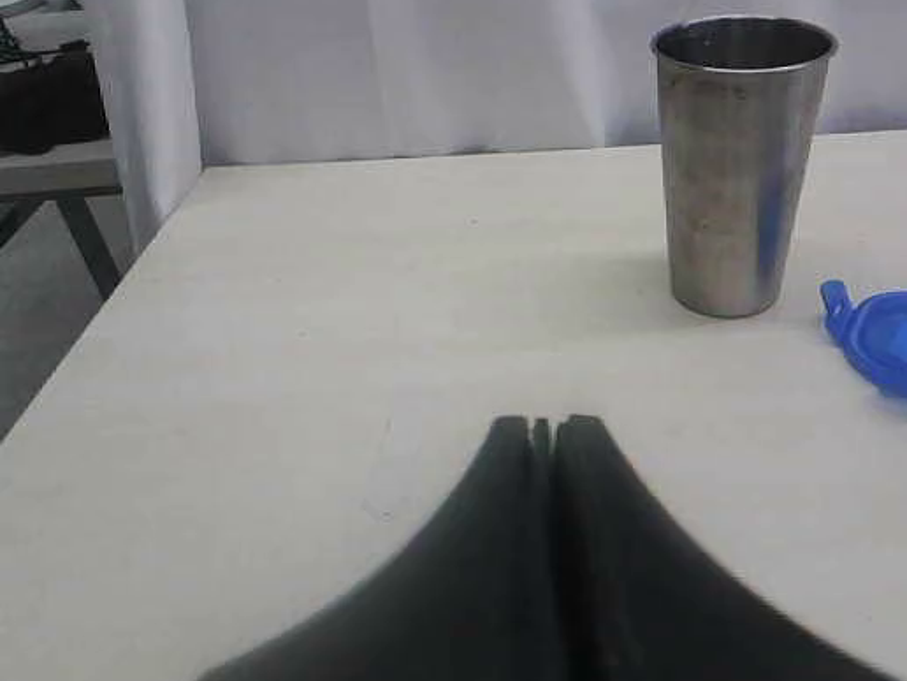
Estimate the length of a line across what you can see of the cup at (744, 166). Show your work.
Real span ≈ 15.9 cm
Edges: (744, 16), (744, 317)
Span in pixels = 317 − 16 = 301 px
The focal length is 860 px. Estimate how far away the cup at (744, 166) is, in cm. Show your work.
Depth = focal length × real span ÷ span in pixels = 860 × 15.9 ÷ 301 = 45.4 cm
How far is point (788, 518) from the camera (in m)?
0.350
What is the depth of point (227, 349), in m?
0.475
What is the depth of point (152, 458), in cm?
40.4
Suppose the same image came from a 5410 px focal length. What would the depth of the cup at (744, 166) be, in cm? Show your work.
Depth = focal length × real span ÷ span in pixels = 5410 × 15.9 ÷ 301 = 285.8 cm
